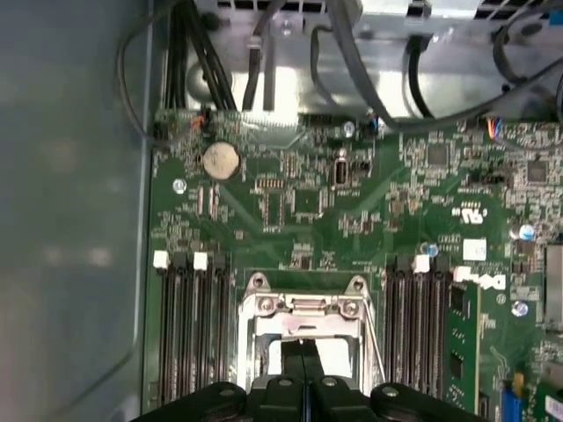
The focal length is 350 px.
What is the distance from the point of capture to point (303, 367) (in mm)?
128

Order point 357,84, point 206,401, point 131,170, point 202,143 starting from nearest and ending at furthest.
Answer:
point 206,401 → point 357,84 → point 131,170 → point 202,143

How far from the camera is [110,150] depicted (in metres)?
0.155

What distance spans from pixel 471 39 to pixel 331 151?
0.389ft

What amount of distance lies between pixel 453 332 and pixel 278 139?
0.460 feet

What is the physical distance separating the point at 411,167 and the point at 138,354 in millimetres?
184

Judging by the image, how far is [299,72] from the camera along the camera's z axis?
8.41 inches

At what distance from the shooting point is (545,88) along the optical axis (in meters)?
0.195

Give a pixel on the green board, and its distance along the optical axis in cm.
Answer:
(308, 212), 19.7 cm

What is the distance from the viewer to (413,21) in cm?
12.3

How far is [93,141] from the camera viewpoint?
0.460 feet

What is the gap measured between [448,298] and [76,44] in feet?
0.680

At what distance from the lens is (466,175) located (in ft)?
0.651

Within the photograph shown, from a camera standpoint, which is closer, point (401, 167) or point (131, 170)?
point (131, 170)

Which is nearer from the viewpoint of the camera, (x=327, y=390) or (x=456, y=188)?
(x=327, y=390)

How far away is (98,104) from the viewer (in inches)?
5.64

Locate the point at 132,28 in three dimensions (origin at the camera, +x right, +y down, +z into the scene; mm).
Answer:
(-73, -92, 171)

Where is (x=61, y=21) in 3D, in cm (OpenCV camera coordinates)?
(-7.4, -6.5, 11.6)
